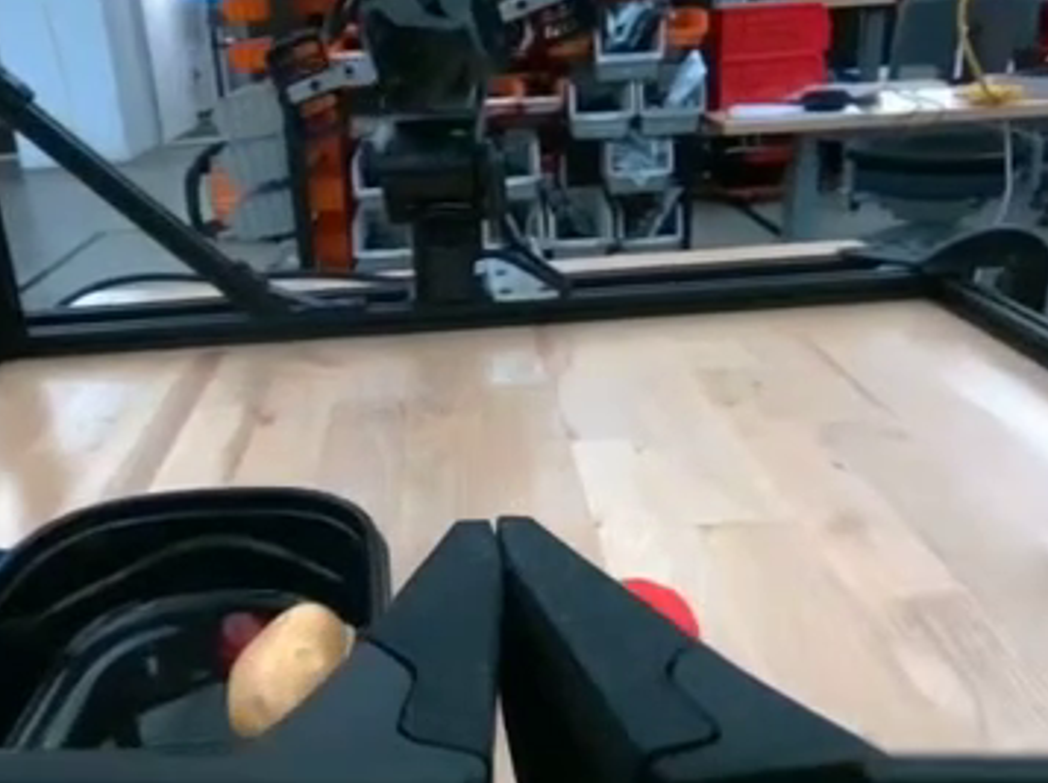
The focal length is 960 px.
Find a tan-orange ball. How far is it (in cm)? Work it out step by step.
Pixel: (286, 667)
Endpoints: (230, 716), (334, 612)
Size in the image = sqrt((334 - 230)**2 + (716 - 612)**2) = 147 px
Actual size ~ 5.1 cm
Distance = focal length * actual size / size in the image = 960 * 5.1 / 147 = 33.3 cm
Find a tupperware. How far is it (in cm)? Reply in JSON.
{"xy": [130, 593], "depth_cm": 39.2}
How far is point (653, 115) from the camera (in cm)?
200.8
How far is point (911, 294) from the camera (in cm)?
70.3
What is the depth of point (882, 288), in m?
0.705
